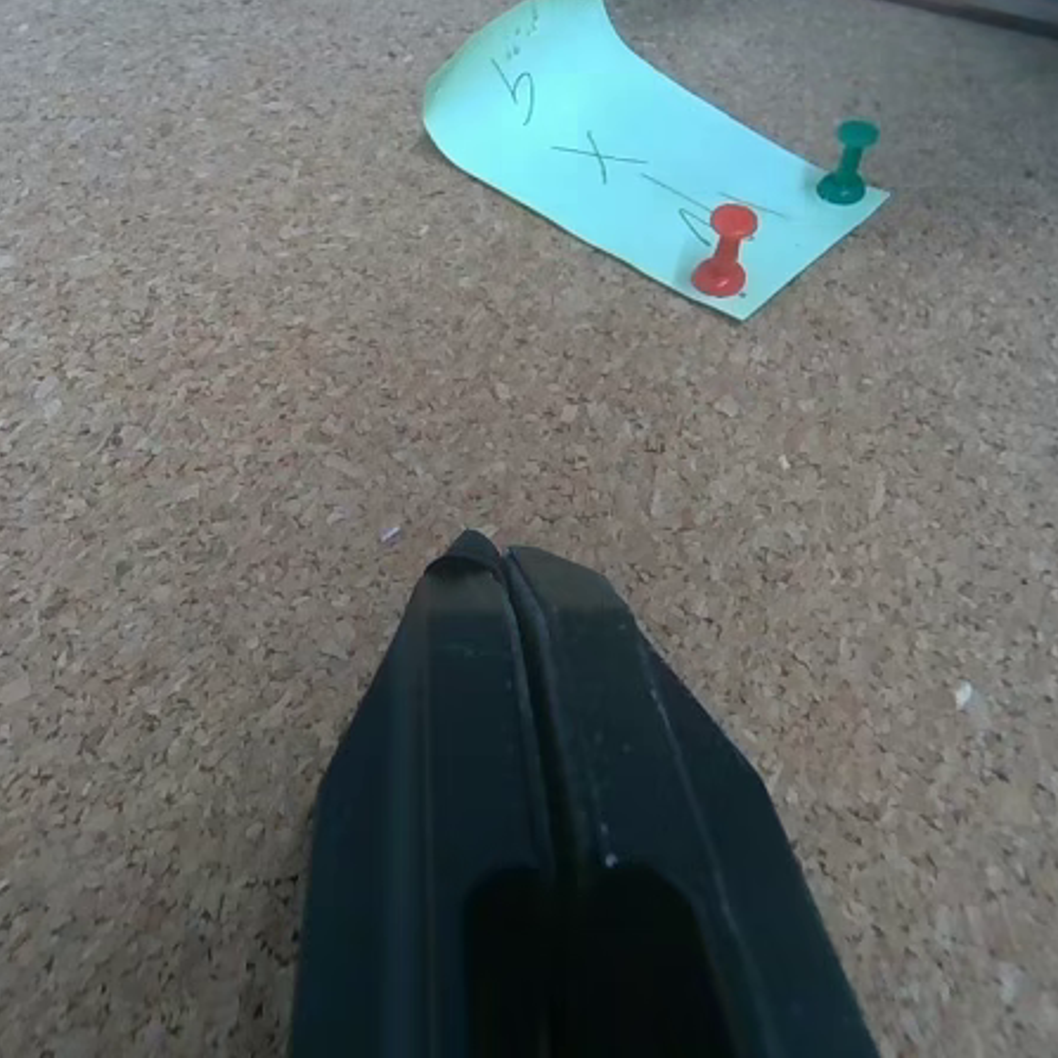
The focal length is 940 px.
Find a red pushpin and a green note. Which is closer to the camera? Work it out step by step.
Red pushpin: pixel (718, 278), depth ≈ 14.3 cm
Green note: pixel (545, 105), depth ≈ 17.7 cm
Depths: 14.3 < 17.7
Closer to the camera: red pushpin
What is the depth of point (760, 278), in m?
0.148
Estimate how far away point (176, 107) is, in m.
0.173
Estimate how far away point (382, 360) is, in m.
0.132
